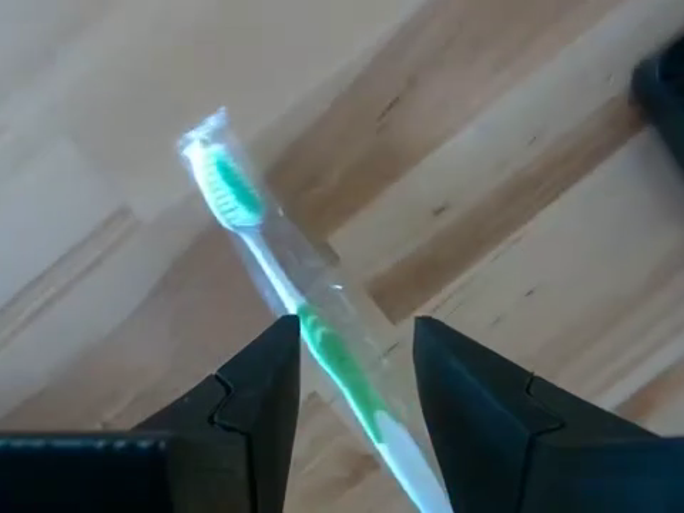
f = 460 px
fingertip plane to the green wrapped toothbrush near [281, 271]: 6.9 centimetres
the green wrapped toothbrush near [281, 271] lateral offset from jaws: left by 2.2 centimetres
